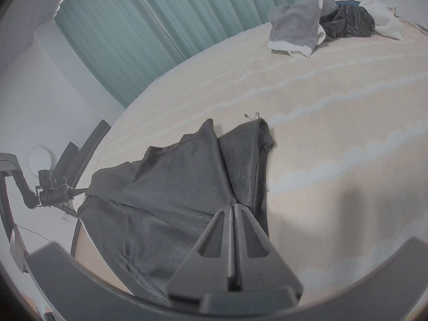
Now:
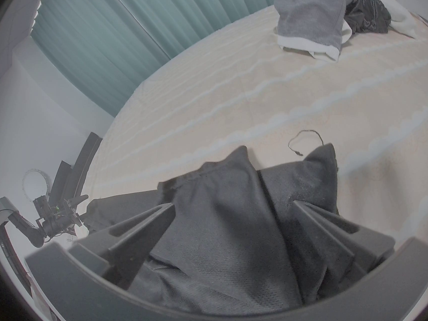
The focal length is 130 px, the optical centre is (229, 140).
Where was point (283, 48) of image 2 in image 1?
[271, 51]
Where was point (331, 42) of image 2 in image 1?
[305, 43]
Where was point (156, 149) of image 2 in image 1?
[162, 121]
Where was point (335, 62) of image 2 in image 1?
[307, 58]
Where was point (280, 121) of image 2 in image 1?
[251, 94]
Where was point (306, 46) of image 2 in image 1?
[286, 47]
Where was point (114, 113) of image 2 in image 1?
[126, 105]
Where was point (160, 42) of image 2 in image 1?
[177, 43]
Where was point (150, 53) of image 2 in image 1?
[167, 53]
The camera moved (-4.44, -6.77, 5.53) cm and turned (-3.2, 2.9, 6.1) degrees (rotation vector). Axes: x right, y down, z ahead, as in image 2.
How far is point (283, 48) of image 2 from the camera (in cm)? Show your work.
In image 1: (271, 51)
Lens distortion: too large to triangulate
Depth: about 23.4 cm
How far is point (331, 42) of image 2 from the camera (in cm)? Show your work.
In image 1: (305, 43)
Lens distortion: too large to triangulate
Depth: about 15.1 cm
